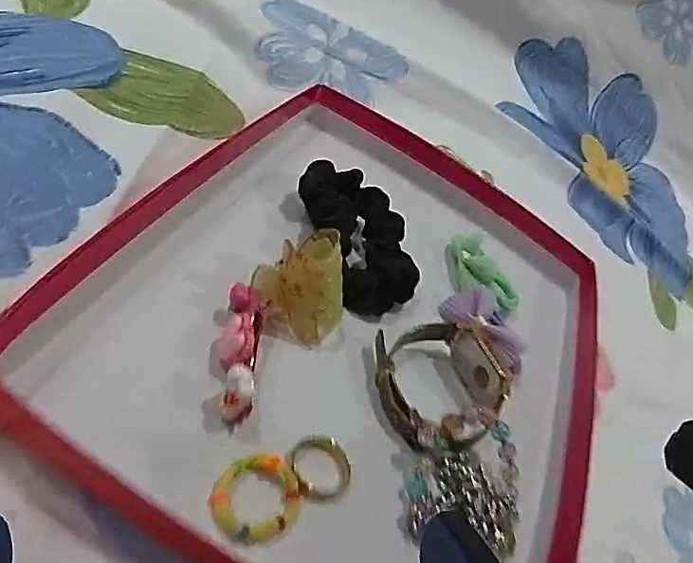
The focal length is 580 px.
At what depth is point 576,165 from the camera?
1.721 feet

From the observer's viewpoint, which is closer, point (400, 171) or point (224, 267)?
point (224, 267)

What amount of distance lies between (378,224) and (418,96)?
0.569 ft

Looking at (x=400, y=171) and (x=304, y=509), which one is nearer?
(x=304, y=509)

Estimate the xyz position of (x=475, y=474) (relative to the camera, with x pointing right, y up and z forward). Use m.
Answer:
(0.056, -0.077, 0.229)

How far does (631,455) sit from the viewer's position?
308 mm

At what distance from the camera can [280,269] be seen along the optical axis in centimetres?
23.3

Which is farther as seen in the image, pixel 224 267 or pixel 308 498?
pixel 224 267

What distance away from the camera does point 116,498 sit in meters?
0.145

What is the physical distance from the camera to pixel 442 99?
433 mm

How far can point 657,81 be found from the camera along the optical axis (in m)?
0.571

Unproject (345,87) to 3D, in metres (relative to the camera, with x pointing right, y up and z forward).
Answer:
(0.004, 0.138, 0.404)

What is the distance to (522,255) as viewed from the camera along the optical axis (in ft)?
1.238

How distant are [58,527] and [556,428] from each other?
0.234m

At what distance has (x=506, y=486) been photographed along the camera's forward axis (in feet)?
0.761

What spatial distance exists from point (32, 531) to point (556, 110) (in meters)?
0.561

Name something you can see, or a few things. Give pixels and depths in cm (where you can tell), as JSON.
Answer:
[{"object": "red tray", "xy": [93, 248], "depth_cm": 19.7}, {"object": "beaded ring", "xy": [256, 499]}]

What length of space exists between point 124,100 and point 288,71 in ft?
0.445
